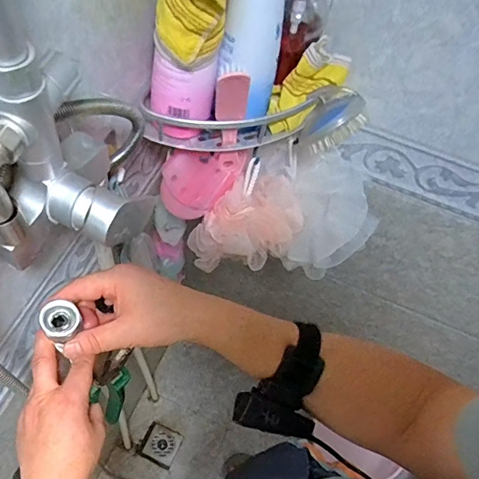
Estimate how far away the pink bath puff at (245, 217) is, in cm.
61.3
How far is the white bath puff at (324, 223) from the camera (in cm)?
61.2
